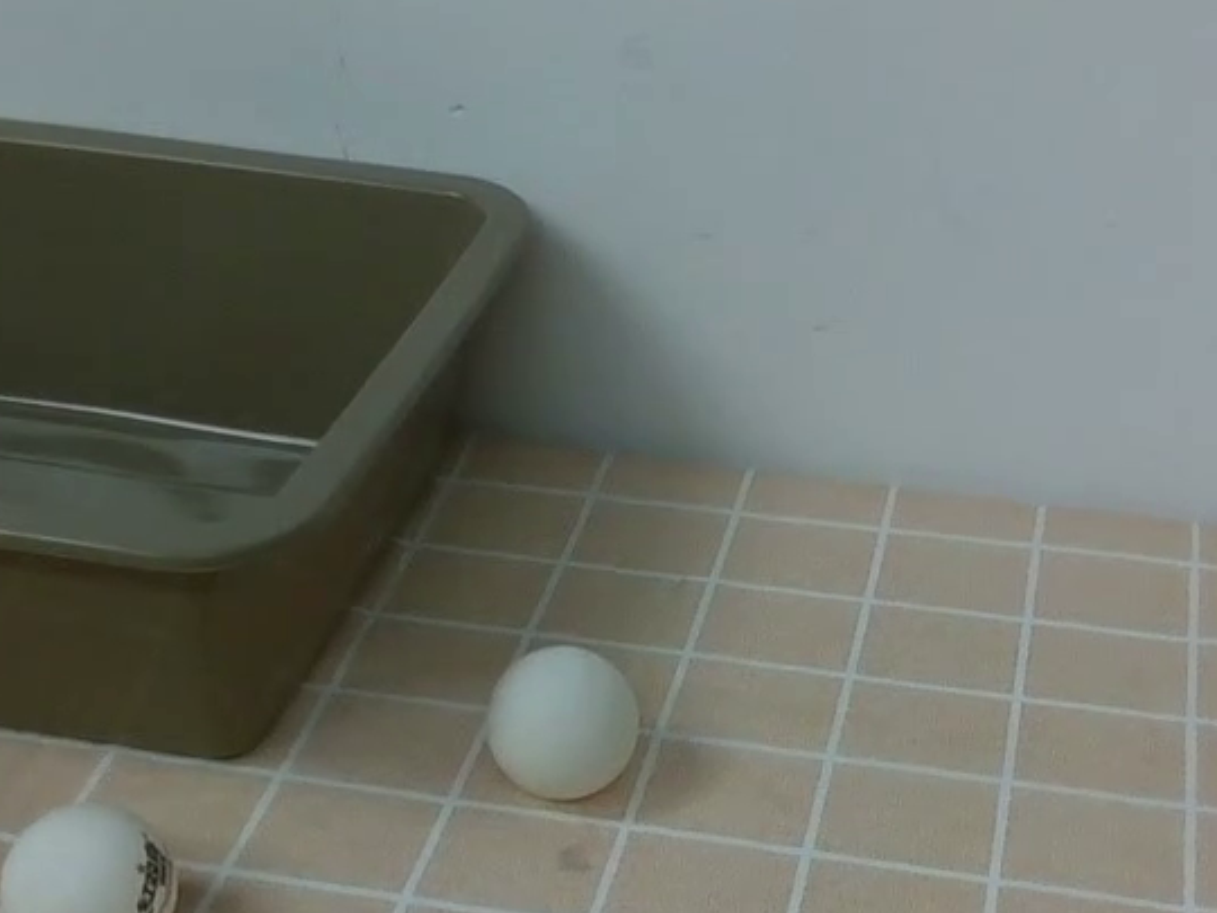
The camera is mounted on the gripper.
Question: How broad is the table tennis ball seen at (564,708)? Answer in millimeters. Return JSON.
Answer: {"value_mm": 39}

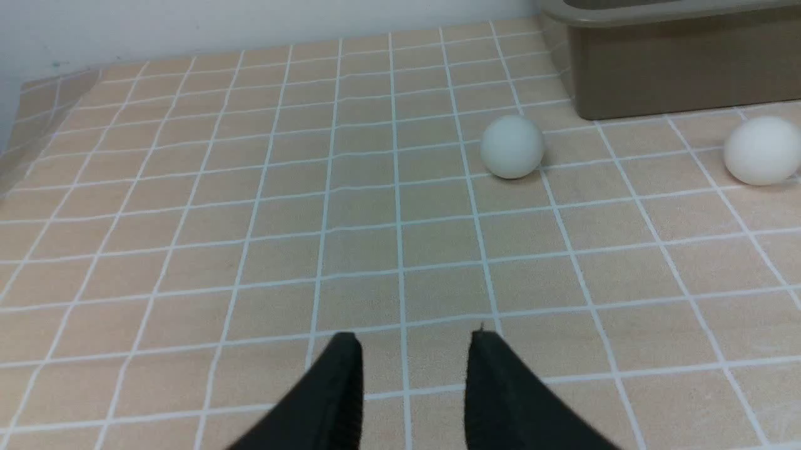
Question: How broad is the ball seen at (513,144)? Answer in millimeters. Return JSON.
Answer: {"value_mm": 40}

